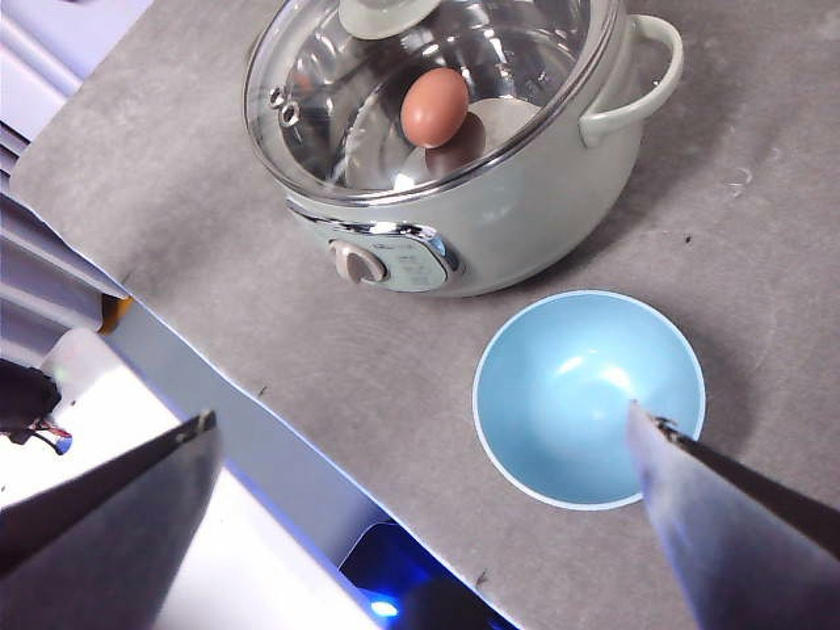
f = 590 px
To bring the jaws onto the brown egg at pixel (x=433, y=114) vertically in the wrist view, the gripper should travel 5 centimetres up.
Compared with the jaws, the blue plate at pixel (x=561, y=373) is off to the right.
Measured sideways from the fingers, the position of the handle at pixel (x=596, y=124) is 9 centimetres right.
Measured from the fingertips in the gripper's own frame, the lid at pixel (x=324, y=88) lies 7 centimetres left, 7 centimetres up and 33 centimetres forward.
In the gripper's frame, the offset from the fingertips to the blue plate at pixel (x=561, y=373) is 8 centimetres right, 10 centimetres down and 21 centimetres forward.
